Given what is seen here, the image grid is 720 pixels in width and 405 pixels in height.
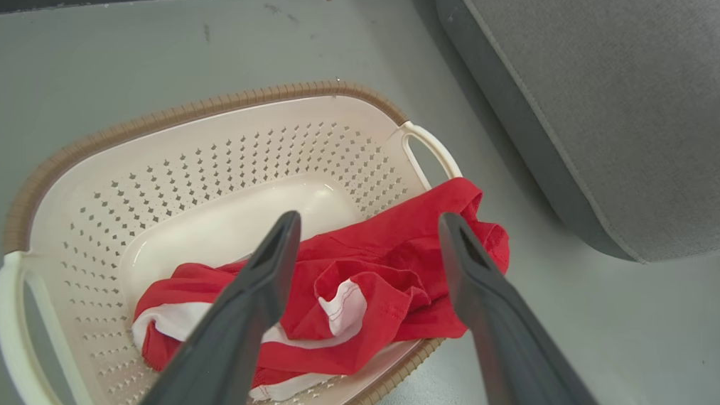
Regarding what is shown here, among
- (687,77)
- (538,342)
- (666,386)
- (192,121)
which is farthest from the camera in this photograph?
(666,386)

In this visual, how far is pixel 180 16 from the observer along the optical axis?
45.8 cm

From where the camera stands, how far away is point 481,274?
0.082 m

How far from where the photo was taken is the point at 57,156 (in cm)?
20.9

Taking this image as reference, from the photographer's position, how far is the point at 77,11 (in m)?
0.407

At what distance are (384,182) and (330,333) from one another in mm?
170

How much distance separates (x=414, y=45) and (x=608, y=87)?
328 millimetres

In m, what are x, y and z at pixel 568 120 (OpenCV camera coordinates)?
(0.273, -0.107, 0.429)

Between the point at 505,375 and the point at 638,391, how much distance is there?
2.241 feet

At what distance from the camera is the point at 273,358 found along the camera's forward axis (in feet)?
0.919

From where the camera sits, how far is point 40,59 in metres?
0.375

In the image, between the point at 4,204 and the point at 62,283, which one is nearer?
the point at 62,283

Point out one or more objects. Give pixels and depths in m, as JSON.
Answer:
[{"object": "clothing", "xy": [369, 288], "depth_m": 0.253}, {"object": "basket", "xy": [147, 180], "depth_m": 0.283}]

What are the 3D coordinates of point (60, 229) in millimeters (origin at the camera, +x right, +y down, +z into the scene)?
(-197, 18, 222)

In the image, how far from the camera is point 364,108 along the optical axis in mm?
329

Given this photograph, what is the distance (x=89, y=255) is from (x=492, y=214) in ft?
1.643

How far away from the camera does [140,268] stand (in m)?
0.337

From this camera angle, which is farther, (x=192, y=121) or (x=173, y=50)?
(x=173, y=50)
